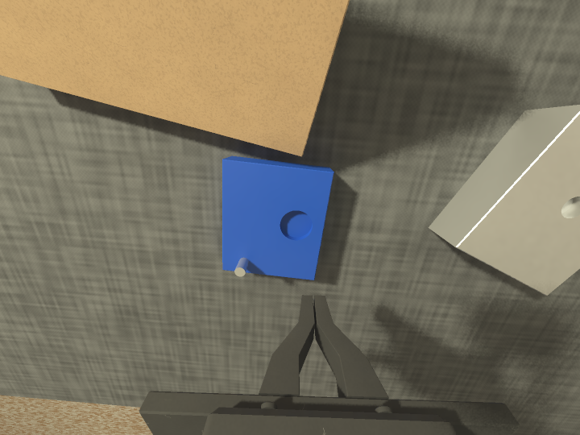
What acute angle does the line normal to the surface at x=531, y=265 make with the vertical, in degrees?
0°
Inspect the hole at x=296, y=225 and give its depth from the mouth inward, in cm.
0.4 centimeters
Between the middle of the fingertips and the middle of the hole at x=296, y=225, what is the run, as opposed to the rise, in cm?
2.9 centimeters
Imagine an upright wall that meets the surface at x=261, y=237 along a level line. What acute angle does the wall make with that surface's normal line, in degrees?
0°
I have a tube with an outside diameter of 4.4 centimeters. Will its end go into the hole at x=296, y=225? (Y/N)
N
